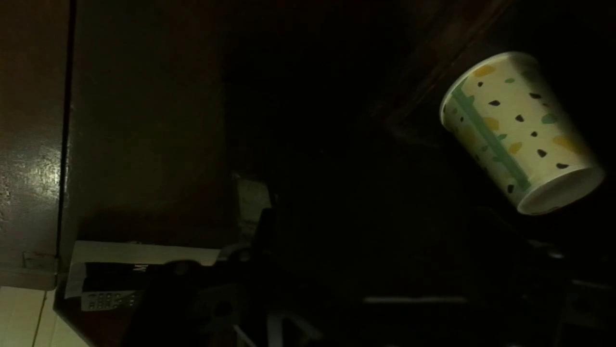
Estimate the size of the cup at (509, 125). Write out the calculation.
Actual size ≈ 13.2 cm
Opposite edges: (473, 66), (560, 208)
Size in the image = √((560 - 473)² + (208 - 66)²) = 167 px
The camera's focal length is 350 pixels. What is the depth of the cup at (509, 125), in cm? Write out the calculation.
Depth = focal length × actual size / size in the image = 350 × 13.2 / 167 = 27.7 cm
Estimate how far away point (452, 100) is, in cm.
31.2
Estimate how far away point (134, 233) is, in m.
0.41
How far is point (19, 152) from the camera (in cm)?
27.9
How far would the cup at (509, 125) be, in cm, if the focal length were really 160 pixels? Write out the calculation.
Depth = focal length × actual size / size in the image = 160 × 13.2 / 167 = 12.6 cm
